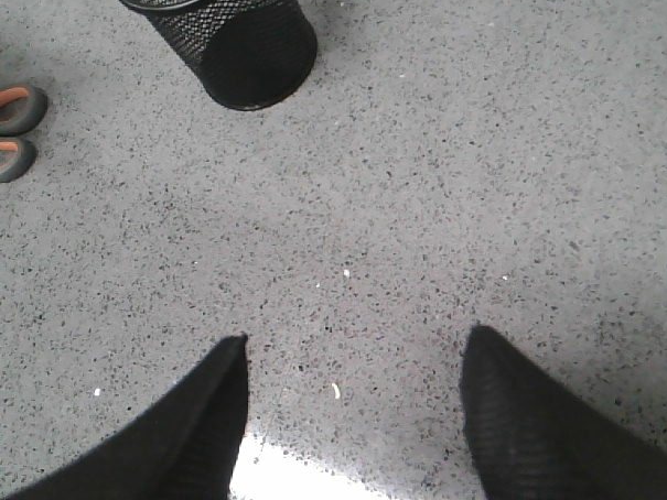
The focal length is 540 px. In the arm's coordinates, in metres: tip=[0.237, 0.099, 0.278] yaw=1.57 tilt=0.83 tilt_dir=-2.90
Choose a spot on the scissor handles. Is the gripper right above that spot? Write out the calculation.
Scissor handles: at (15, 132)
Spot straight below the gripper: (447, 426)
Gap right in the image ≈ -0.284 m
Gap up in the image ≈ 0.212 m
Image right, in the arm's axes = (cos(yaw), sin(yaw)) = (cos(1.57), sin(1.57)) = (0.001, 1.000)
Image up, in the arm's axes = (-sin(yaw), cos(yaw)) = (-1.000, 0.001)
Move = gap right * image right + gap up * image up = -0.284 * (0.001, 1.000) + 0.212 * (-1.000, 0.001) = (-0.212, -0.284) m
New position = tip + move = (0.237, 0.099) + (-0.212, -0.284) = (0.025, -0.185) m
Length of the move = sqrt((-0.212)^2 + (-0.284)^2) = 0.354 m
Lined up (within 0.02 m)? 0.354 >= 0.02, so no
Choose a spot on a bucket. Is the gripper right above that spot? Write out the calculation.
Bucket: at (221, 31)
Spot straight below the gripper: (447, 426)
Gap right in the image ≈ -0.090 m
Gap up in the image ≈ 0.197 m
Image right, in the arm's axes = (cos(yaw), sin(yaw)) = (cos(1.57), sin(1.57)) = (0.001, 1.000)
Image up, in the arm's axes = (-sin(yaw), cos(yaw)) = (-1.000, 0.001)
Move = gap right * image right + gap up * image up = -0.090 * (0.001, 1.000) + 0.197 * (-1.000, 0.001) = (-0.197, -0.090) m
New position = tip + move = (0.237, 0.099) + (-0.197, -0.090) = (0.040, 0.009) m
Length of the move = sqrt((-0.197)^2 + (-0.090)^2) = 0.217 m
Lined up (within 0.02 m)? 0.217 >= 0.02, so no
